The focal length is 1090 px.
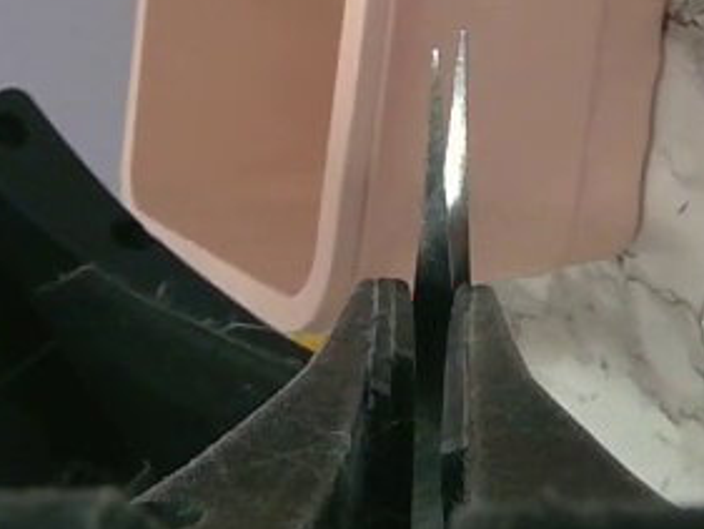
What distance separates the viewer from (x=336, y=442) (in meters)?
0.091

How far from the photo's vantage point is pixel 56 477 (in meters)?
0.219

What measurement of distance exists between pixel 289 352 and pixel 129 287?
3.2 cm

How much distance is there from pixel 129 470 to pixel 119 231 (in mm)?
48

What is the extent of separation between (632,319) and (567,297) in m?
0.041

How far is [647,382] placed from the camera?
409 millimetres

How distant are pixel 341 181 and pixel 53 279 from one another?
0.432 feet

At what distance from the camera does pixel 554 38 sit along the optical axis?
0.366 m

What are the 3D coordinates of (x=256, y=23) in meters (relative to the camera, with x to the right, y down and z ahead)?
(-0.044, -0.115, 0.517)

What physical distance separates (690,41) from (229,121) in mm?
222

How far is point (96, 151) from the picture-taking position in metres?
0.640

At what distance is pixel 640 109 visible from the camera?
403 mm

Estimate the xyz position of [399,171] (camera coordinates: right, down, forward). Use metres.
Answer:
(0.016, -0.030, 0.343)

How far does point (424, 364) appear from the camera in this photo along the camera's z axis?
0.391 feet

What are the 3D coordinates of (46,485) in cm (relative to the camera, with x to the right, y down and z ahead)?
(-5.7, 4.1, 21.7)

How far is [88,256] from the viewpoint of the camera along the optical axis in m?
0.207

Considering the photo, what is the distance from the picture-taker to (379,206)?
1.118 ft
